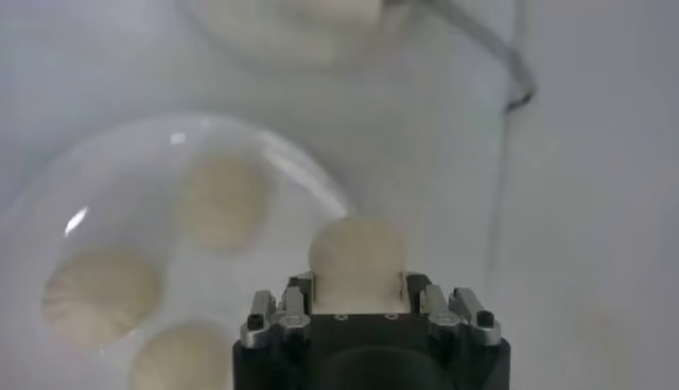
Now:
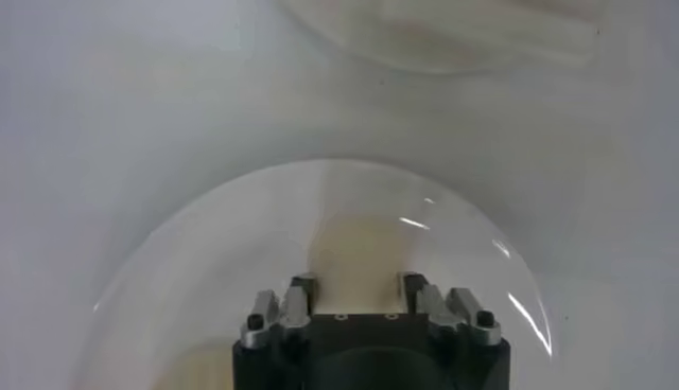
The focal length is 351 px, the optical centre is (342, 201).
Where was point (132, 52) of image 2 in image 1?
out of view
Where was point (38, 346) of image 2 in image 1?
out of view
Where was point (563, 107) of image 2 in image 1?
[402, 65]
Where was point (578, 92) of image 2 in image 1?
[413, 55]
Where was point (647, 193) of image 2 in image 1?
[464, 133]
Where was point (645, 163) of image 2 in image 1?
[463, 111]
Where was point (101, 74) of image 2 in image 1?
out of view
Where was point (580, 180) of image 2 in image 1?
[415, 120]
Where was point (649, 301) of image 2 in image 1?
[466, 213]
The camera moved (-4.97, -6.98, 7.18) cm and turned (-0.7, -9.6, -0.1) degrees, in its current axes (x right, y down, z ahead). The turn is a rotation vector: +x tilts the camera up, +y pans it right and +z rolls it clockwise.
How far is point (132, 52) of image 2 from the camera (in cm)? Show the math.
In image 1: out of view, so can't triangulate
Depth by eye ≈ 21.8 cm
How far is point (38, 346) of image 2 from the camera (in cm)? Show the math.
In image 1: out of view, so can't triangulate
Depth by eye ≈ 21.0 cm
